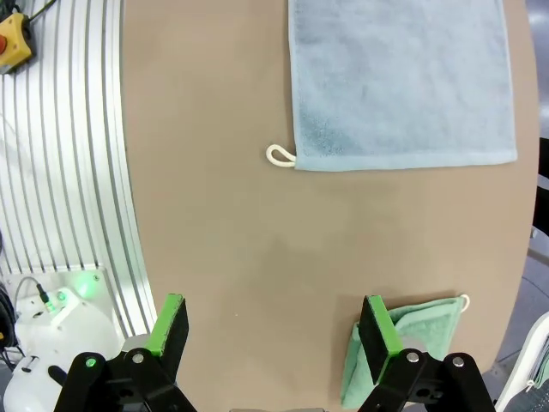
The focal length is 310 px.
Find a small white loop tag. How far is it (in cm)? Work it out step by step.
Pixel: (275, 148)
Endpoints: (267, 148), (294, 167)
Apparent size = sqrt((294 - 267)^2 + (167 - 148)^2) = 33 px
Real size ≈ 3.4 cm
Depth = focal length * real size / apparent size = 310 * 3.4 / 33 = 31.9 cm
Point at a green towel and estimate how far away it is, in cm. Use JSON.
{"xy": [430, 322], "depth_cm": 38.2}
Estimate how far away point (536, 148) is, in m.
0.368
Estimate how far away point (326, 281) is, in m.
0.358
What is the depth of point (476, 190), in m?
0.363
